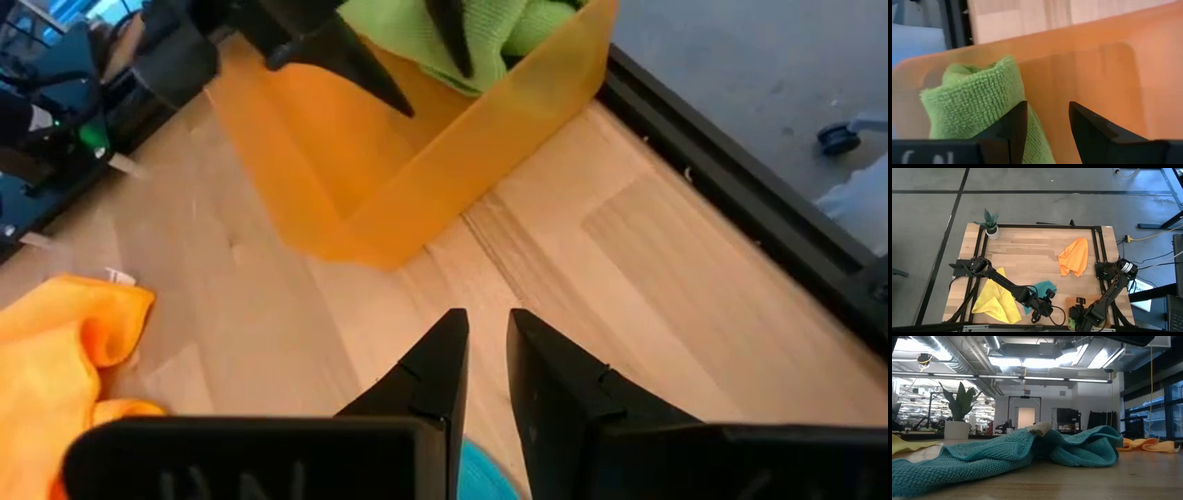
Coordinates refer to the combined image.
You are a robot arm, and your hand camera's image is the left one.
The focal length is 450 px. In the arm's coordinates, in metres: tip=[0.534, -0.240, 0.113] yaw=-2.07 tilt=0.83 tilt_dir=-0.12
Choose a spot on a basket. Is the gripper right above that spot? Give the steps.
Basket: at (418, 180)
Spot straight below the gripper: (564, 387)
Error right in the picture ≈ -0.047 m
Error up in the picture ≈ 0.086 m
Picture right, in the arm's axes = (cos(yaw), sin(yaw)) = (cos(-2.07), sin(-2.07)) = (-0.479, -0.878)
Picture up, in the arm's axes = (-sin(yaw), cos(yaw)) = (0.878, -0.479)
Move = error right × picture right + error up × picture up = -0.047 × (-0.479, -0.878) + 0.086 × (0.878, -0.479) = (0.098, 0.000) m
Target = tip + move = (0.534, -0.240) + (0.098, 0.000) = (0.632, -0.240) m
Length of the move = √(0.098² + 0.000²) = 0.098 m
Lined up (within 0.02 m)? 0.098 ≥ 0.02, so no
